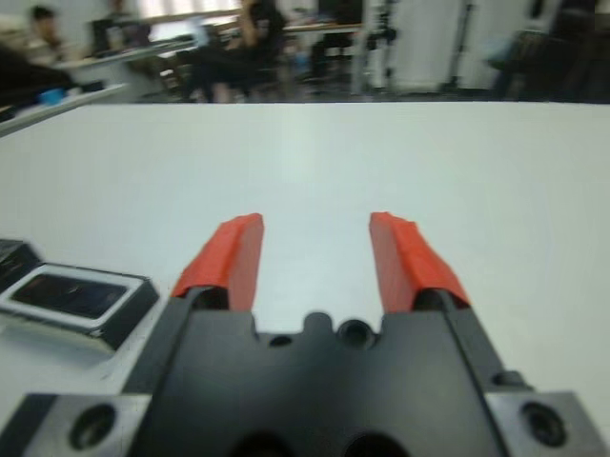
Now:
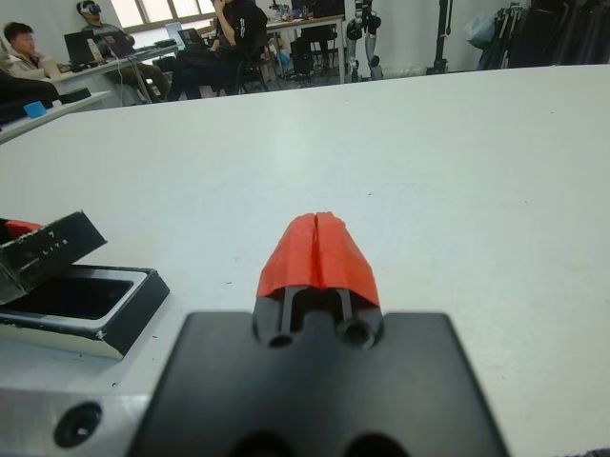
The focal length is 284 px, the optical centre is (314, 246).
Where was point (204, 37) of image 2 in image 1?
[225, 33]
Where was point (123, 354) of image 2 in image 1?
[115, 350]
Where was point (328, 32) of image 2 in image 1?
[346, 39]
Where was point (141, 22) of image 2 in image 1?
[164, 13]
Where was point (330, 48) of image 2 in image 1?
[346, 54]
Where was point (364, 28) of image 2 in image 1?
[380, 38]
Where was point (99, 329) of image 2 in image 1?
[96, 329]
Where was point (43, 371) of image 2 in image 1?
[43, 359]
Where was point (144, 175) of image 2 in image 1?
[150, 178]
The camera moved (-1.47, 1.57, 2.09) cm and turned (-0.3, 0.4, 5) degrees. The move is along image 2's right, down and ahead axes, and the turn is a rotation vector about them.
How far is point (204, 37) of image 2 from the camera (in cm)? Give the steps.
Same point in image 1: (225, 33)
Lens distortion: small
With the camera's turn undone = (225, 33) rotated by (0.3, -0.4, -5) degrees = (204, 39)
Parallax in y = 39 − 37 = 2 px, too small to triangulate
Depth ≈ 246.5 cm
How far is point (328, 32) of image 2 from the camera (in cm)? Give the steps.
Same point in image 1: (346, 39)
Lens distortion: small
With the camera's turn undone = (346, 39) rotated by (0.3, -0.4, -5) degrees = (326, 35)
Parallax in y = 35 − 32 = 3 px, too small to triangulate
Depth ≈ 291.1 cm
